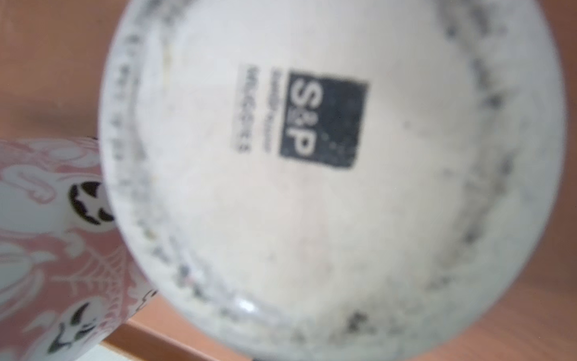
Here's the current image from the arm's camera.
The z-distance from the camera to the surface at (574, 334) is 0.109 m.
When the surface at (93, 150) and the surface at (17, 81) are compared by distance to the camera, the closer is the surface at (93, 150).
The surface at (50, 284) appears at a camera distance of 0.081 m.
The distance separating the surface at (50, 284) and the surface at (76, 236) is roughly 0.014 m.
